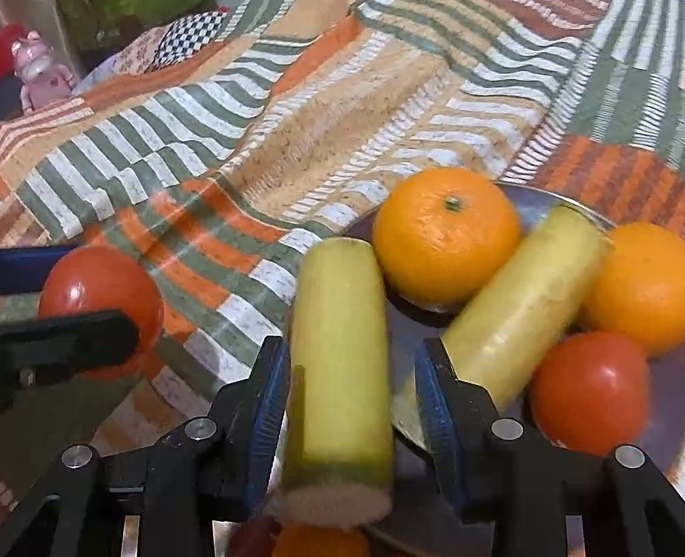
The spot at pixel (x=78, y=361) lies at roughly 9.4 cm from the camera.
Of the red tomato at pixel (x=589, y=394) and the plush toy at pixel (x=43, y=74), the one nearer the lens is the red tomato.
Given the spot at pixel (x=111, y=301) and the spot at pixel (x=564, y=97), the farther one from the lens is the spot at pixel (x=564, y=97).
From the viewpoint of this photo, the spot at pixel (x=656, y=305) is 13.1 cm away.
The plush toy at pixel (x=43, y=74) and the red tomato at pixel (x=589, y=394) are 96.0 cm apart.
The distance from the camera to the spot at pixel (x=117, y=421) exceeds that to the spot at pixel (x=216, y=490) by 10.6 cm.
